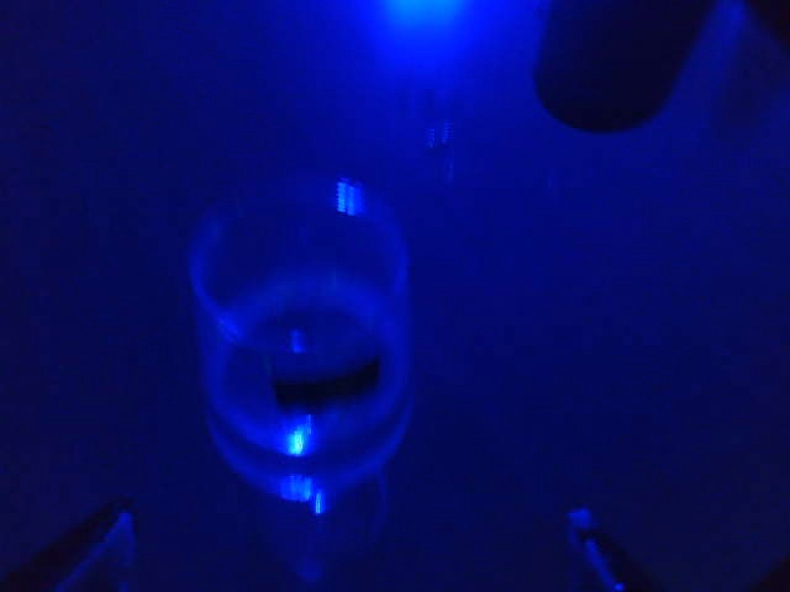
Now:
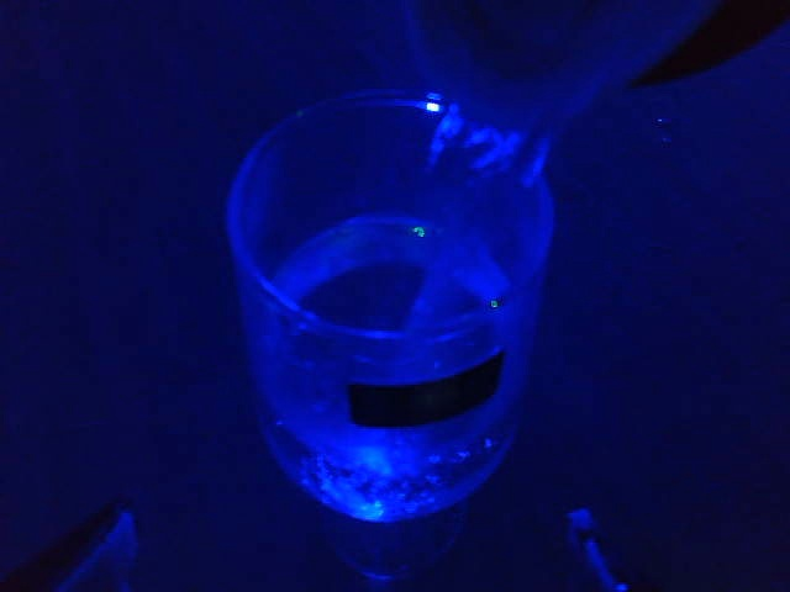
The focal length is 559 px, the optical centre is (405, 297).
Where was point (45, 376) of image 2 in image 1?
[2, 411]
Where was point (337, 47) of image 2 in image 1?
[274, 111]
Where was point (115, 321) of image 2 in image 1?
[68, 359]
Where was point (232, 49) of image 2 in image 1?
[177, 112]
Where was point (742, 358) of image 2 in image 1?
[616, 374]
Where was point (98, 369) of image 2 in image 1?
[52, 403]
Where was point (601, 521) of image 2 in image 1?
[502, 514]
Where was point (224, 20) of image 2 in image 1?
[168, 85]
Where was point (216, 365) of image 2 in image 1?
[164, 396]
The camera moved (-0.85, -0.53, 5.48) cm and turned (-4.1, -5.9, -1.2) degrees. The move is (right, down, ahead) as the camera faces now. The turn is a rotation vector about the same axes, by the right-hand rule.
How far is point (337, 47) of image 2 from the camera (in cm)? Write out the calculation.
Same point in image 1: (274, 111)
Lens distortion: small
With the camera's turn undone = (274, 111) rotated by (4.1, 5.9, 1.2) degrees = (335, 67)
Disparity in y = 67 − 47 = 20 px
Pixels from centre = 67 − 297 = -230 px
Depth = (focal length × move down − pixels from centre × move ahead) ÷ disparity = (559 × (-0.53) − (-230) × 5.48) ÷ 20 = (-296.27 − (-1260.4)) ÷ 20 = 964.13 ÷ 20 = 48.2 cm
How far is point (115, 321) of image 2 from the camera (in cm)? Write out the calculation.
Same point in image 1: (68, 359)
Lens distortion: small
With the camera's turn undone = (68, 359) rotated by (4.1, 5.9, 1.2) degrees = (143, 310)
Disparity in x = 143 − 115 = 28 px
Pixels from centre = 143 − 405 = -262 px
Depth = (focal length × move right − pixels from centre × move ahead) ÷ disparity = (559 × (-0.85) − (-262) × 5.48) ÷ 28 = (-475.15 − (-1435.76)) ÷ 28 = 960.61 ÷ 28 = 34.3 cm
